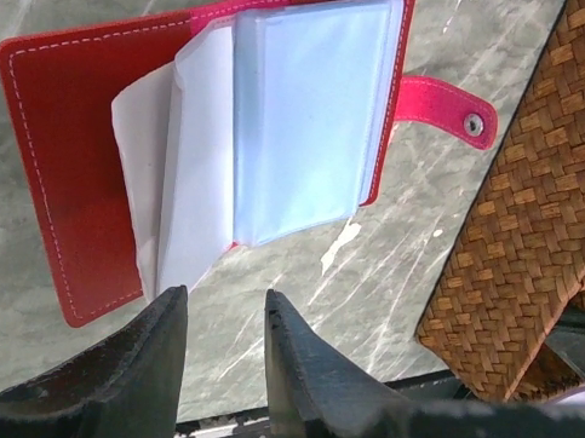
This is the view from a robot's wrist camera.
Question: which of the point at <222, 114> and the point at <454, 209> does the camera see from farther away
Answer: Probably the point at <454, 209>.

Question: Range to the point at <357, 182>?
Answer: Somewhere near 24.0 centimetres.

Question: What's the as-the-crow-flies distance from the point at <474, 270> to the point at <357, 182>?
Answer: Around 14.2 centimetres, point to point.

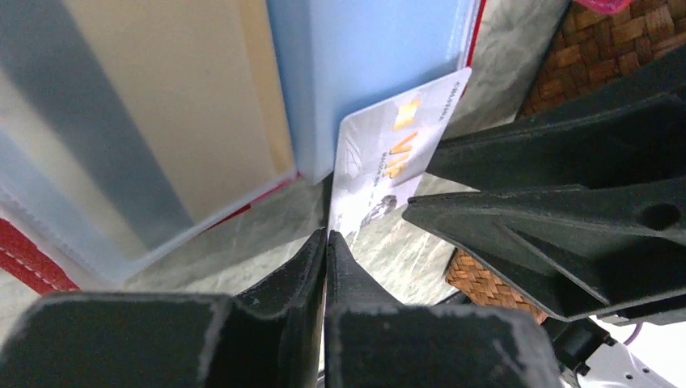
Question: which of the point at <205, 234> and the point at <213, 199> does the camera see from farther away
Answer: Probably the point at <205, 234>.

Question: Range to the point at <285, 176>?
Answer: Somewhere near 11.0 centimetres.

Question: What's the as-the-crow-flies distance from the point at <224, 253> to the point at <205, 234>?
Answer: Around 1.4 centimetres, point to point.

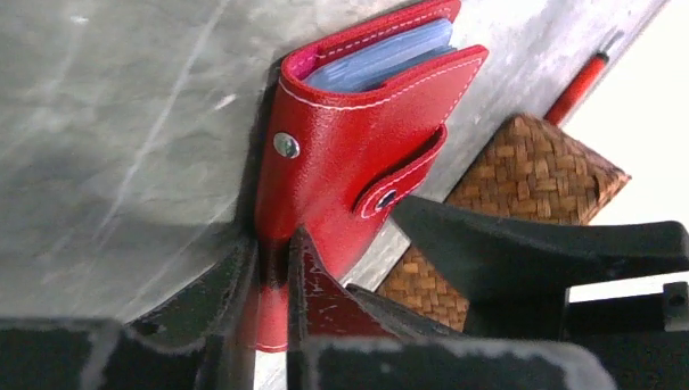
Question: which of the point at <107, 229> and the point at <437, 131> does the camera see from farther away
Answer: Probably the point at <437, 131>.

Question: Range to the point at <398, 255>?
Answer: Somewhere near 37.6 centimetres.

Question: What's the as-the-crow-flies distance from the point at <640, 208> to the point at <107, 229>?
Answer: Around 89.0 centimetres, point to point.

